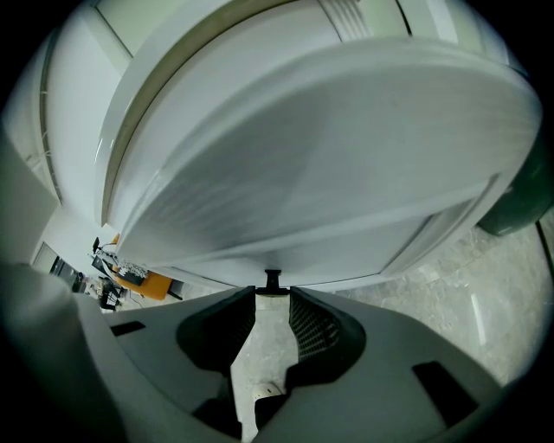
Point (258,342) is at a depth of forty-nine centimetres.
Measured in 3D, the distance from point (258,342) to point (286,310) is twenty-one centimetres.
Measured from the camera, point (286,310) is fifty-five centimetres away.
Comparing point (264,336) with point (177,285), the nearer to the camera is point (264,336).
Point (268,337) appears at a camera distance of forty-nine centimetres.
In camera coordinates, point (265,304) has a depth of sixty-one centimetres.
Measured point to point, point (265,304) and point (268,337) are seventeen centimetres apart.
